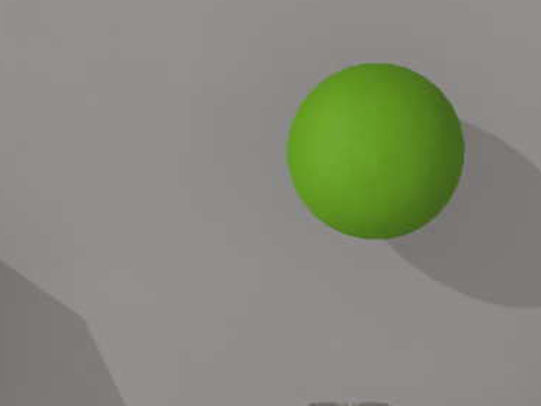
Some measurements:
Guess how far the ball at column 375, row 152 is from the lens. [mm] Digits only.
118
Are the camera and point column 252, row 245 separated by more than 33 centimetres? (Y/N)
N
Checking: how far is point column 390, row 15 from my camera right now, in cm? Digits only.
15.1
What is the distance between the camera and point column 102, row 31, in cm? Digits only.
15.9
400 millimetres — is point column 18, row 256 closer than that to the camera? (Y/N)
Y
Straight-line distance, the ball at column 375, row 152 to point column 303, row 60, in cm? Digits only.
4.7
